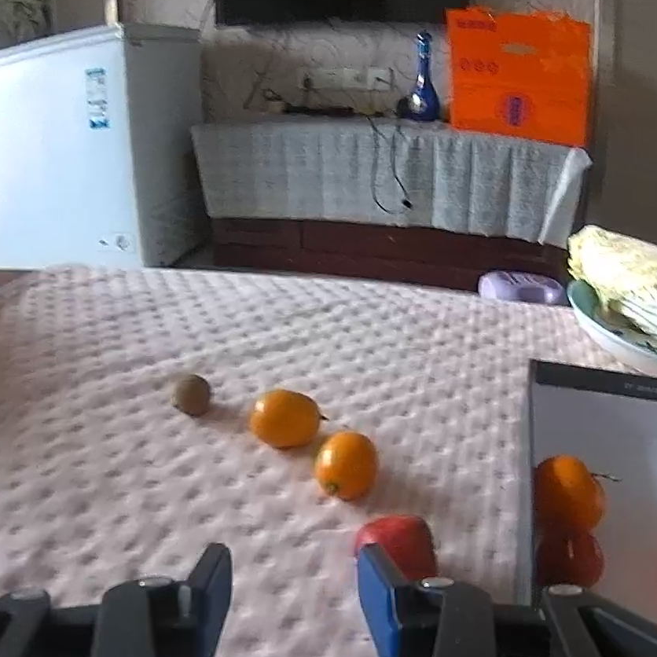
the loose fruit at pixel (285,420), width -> The true width of the loose fruit at pixel (285,420) is 40 mm.
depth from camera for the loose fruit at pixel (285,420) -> Relative to the camera, the loose fruit at pixel (285,420) sits at a depth of 318 mm.
